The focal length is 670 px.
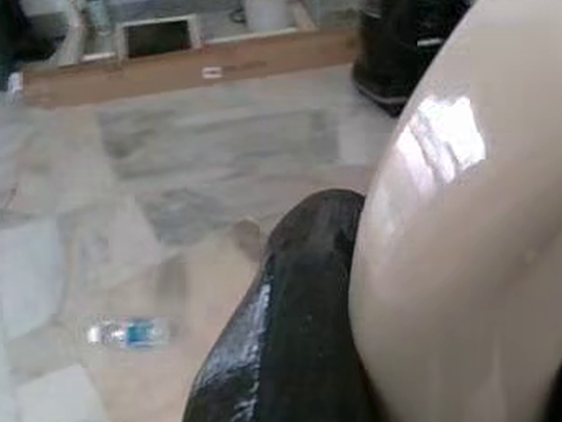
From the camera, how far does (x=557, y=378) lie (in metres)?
0.064

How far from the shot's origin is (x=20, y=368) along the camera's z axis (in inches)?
44.89

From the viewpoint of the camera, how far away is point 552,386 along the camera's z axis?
2.53 inches

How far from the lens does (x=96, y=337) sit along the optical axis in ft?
3.840

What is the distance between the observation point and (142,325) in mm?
1170

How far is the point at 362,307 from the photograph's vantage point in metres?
0.063

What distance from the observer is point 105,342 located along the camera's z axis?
116.4 centimetres

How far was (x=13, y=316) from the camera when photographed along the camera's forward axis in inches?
49.22

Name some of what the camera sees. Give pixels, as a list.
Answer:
- dustpan handle [531,174]
